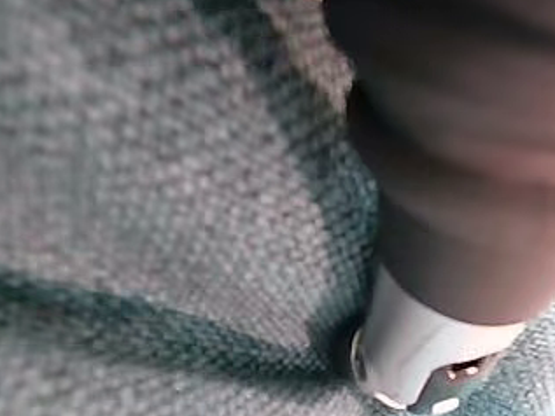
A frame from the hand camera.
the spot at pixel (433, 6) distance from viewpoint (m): 0.113
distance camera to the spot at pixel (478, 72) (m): 0.113
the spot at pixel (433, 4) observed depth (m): 0.113
